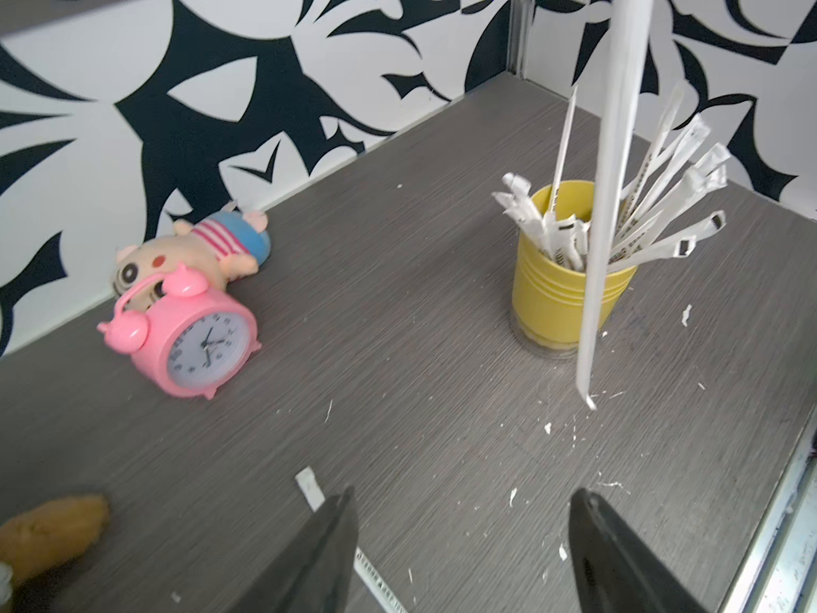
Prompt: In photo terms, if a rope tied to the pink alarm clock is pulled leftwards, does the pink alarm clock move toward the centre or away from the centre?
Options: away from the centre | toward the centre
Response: away from the centre

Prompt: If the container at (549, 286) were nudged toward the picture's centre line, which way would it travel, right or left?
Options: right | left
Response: left

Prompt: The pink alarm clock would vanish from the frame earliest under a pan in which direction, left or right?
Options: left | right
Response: right

